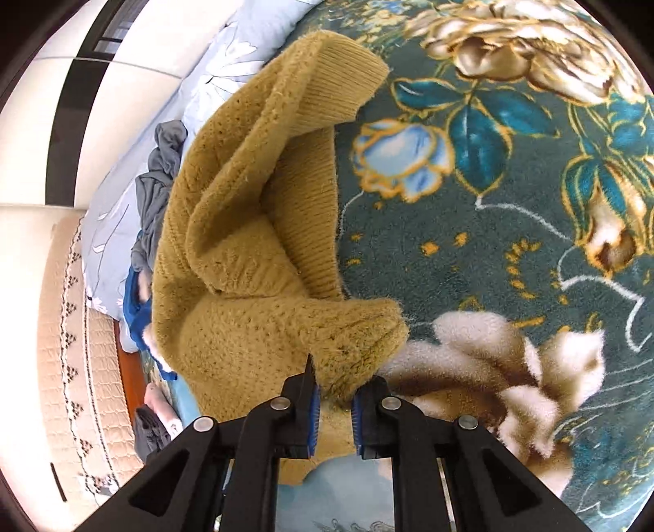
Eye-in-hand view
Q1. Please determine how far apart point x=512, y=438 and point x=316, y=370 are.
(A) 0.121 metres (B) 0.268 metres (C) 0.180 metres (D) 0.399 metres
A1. (A) 0.121 metres

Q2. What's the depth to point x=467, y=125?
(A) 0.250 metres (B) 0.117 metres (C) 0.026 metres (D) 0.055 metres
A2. (B) 0.117 metres

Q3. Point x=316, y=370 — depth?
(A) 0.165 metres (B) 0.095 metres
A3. (B) 0.095 metres

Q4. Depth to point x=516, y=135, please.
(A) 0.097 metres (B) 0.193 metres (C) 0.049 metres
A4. (A) 0.097 metres

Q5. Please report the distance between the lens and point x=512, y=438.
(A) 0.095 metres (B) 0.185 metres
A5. (A) 0.095 metres

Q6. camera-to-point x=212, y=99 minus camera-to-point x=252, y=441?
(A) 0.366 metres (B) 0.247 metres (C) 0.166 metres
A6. (B) 0.247 metres

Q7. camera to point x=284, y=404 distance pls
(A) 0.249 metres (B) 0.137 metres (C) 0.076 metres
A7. (C) 0.076 metres

